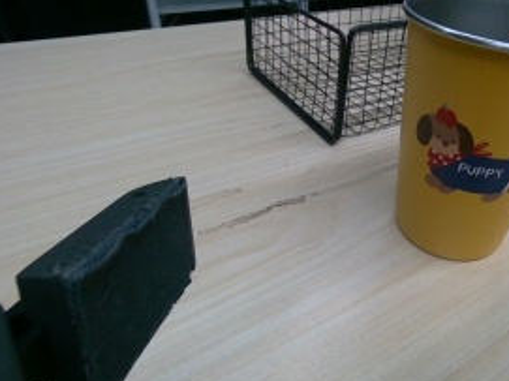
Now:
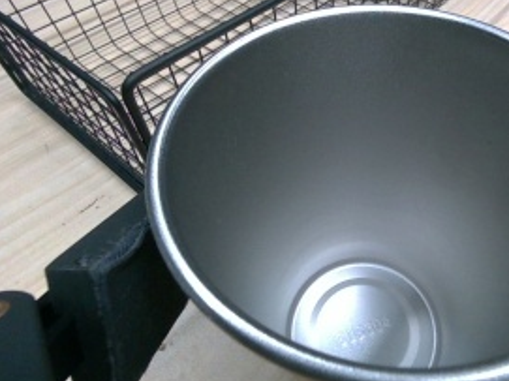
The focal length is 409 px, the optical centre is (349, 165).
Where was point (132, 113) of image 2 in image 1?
[348, 48]
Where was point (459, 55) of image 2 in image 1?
out of view
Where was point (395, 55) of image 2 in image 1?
[508, 21]
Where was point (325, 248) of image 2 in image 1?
hidden
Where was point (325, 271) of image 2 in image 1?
hidden
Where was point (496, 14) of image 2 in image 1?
out of view
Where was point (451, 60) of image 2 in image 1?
out of view
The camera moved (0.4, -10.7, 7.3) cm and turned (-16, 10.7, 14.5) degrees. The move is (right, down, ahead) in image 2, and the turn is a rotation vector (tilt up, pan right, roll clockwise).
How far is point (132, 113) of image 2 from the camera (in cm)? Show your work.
Match in image 1: (348, 48)
Lens distortion: small
With the camera's turn undone = (348, 48) rotated by (16, -10.7, -14.5) degrees = (215, -79)
Shift in y = -79 − 113 = -192 px
Pixels from centre = -79 − 165 = -244 px
Depth = (focal length × move down − pixels from centre × move ahead) ÷ shift = (409 × (-10.7) − (-244) × 7.3) ÷ (-192) = (-4376.3 − (-1781.2)) ÷ (-192) = -2595.1 ÷ (-192) = 13.5 cm
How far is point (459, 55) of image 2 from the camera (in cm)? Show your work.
Match in image 1: out of view, so can't triangulate
Estimated depth ≈ 9.0 cm
